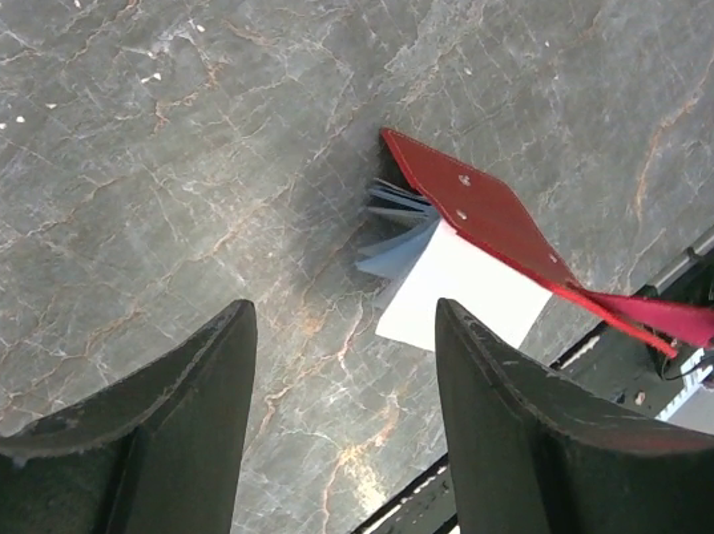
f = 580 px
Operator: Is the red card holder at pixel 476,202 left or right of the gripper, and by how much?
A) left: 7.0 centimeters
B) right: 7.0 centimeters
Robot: B
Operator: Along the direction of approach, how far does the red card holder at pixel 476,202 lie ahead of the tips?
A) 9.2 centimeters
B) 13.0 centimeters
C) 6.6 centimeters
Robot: B
